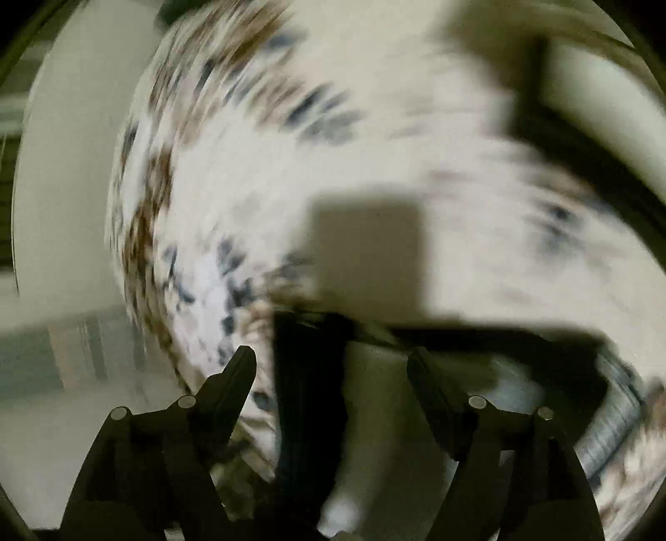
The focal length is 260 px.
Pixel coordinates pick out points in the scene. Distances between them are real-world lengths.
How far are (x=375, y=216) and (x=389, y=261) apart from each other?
29mm

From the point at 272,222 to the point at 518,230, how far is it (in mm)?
166

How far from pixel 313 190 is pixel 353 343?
0.353 ft

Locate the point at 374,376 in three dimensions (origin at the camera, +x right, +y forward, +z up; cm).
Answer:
(2.9, 16.5, -6.4)

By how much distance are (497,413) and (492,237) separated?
96 millimetres

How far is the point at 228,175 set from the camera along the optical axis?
201 mm

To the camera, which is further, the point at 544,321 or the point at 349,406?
the point at 349,406

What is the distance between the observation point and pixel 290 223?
179mm

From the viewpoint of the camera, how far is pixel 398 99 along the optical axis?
5.14 inches

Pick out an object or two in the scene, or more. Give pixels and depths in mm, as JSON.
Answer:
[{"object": "bedspread", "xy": [258, 178], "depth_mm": 186}]

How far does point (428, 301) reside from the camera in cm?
14.3

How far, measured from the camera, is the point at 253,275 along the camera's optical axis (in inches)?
7.94

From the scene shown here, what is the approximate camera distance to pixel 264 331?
0.21 m

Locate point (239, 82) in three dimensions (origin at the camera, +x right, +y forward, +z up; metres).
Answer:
(-0.091, 0.182, 0.197)

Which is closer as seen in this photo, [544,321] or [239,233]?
[544,321]

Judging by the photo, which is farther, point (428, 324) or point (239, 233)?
point (239, 233)

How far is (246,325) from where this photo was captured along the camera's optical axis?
0.22 m

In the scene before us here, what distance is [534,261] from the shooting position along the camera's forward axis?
10.9 centimetres
